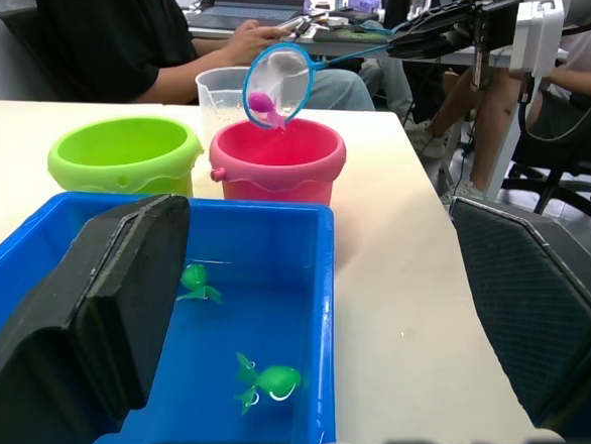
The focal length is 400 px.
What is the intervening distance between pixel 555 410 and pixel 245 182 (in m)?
0.252

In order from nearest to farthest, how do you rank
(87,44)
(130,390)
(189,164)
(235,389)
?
(130,390), (235,389), (189,164), (87,44)

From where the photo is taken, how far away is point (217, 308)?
0.904ft

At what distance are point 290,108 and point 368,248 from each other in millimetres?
143

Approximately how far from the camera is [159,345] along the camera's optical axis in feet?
0.252

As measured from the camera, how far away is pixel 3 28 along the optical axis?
788 millimetres

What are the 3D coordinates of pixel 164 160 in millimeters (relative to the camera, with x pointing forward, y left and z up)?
(297, 98, 45)

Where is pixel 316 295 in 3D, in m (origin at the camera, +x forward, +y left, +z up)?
(0.200, -0.010, -0.037)

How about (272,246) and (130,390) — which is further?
(272,246)

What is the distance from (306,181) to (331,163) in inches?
1.01

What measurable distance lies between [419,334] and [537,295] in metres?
0.227

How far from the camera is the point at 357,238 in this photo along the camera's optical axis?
0.374 meters

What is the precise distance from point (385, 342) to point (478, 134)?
1291 millimetres

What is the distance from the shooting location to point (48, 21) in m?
0.795

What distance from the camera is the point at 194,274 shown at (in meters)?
0.280

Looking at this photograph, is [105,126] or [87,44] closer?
[105,126]

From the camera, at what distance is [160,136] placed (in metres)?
0.360

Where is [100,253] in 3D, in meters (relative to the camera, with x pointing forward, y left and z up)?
(0.063, 0.031, -0.005)

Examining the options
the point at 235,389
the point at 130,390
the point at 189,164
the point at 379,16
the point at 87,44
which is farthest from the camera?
the point at 379,16

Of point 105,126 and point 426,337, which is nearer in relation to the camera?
point 426,337

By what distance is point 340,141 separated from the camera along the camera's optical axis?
0.328 metres

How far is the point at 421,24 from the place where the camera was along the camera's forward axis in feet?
1.096

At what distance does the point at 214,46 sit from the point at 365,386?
1.169m
